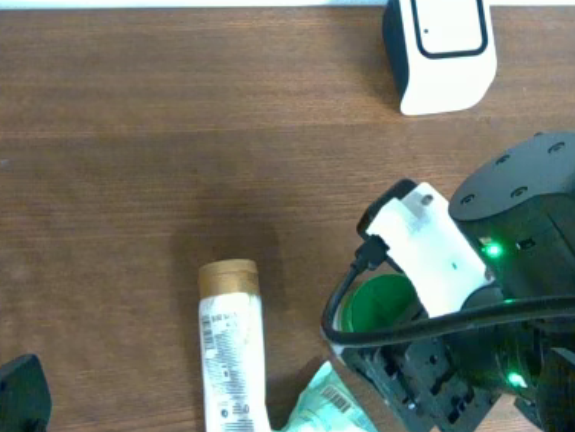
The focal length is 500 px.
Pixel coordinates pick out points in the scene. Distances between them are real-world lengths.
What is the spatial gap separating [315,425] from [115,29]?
414mm

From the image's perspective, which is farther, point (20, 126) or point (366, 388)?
point (20, 126)

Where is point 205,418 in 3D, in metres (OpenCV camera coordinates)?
(-0.061, 0.151, 0.373)

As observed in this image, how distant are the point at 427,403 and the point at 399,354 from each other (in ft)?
0.103

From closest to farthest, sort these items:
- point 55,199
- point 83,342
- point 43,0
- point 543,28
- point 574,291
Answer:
point 574,291
point 83,342
point 55,199
point 43,0
point 543,28

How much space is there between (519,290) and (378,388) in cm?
12.5

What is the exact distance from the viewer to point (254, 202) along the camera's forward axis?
456mm

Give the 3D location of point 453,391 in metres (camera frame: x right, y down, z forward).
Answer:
(0.091, 0.096, 0.271)

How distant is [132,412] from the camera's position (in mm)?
388

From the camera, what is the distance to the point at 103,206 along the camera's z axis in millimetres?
440

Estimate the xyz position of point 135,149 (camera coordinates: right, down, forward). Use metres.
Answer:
(-0.140, -0.062, 0.460)

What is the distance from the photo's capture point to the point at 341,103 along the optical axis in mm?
500

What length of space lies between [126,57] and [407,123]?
28.9 centimetres

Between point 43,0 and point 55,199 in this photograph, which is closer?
point 55,199

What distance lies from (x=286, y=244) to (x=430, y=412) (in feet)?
0.681

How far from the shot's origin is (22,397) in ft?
0.293

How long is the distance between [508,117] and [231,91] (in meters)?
0.291

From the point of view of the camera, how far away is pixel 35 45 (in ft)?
1.587

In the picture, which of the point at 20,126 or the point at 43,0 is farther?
the point at 43,0

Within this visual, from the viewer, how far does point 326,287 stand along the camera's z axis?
0.437m

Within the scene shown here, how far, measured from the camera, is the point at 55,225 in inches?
16.91

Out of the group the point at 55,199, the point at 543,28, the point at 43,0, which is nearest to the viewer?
the point at 55,199

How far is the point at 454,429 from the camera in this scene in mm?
270
